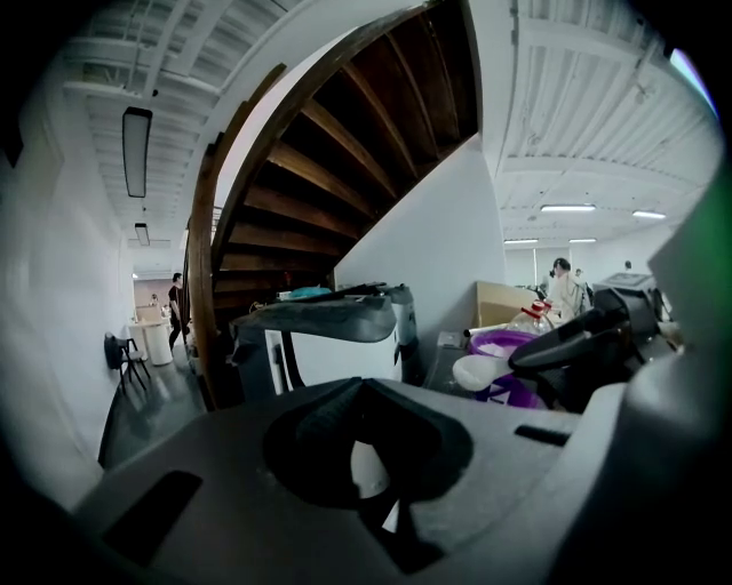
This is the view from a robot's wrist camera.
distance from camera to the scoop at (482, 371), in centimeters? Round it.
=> Somewhere near 15 cm.
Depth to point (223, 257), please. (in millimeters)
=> 945 mm from the camera.
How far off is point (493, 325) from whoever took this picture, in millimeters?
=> It's roughly 1099 mm from the lens.
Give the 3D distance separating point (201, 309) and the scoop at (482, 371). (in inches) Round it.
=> Around 56 in, point to point.
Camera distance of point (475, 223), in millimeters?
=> About 1287 mm from the camera.
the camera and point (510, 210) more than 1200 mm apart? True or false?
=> true
